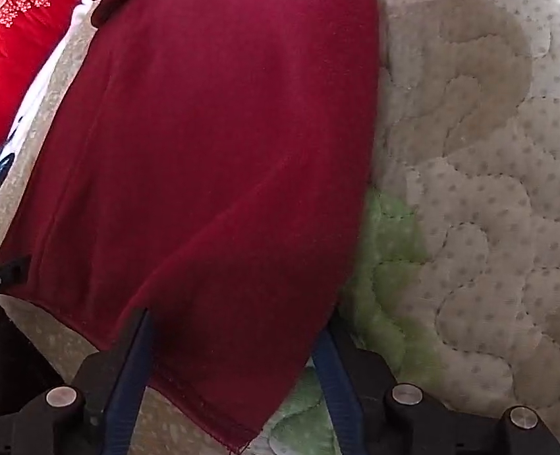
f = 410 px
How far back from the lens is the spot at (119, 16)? 0.334 m
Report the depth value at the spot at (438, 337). 0.099 m
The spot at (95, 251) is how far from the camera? 0.208 m
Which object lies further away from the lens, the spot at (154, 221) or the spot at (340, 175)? the spot at (154, 221)
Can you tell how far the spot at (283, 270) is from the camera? 0.119 m
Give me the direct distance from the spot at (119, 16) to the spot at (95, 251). 0.256 m
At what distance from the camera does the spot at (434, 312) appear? 0.102 m
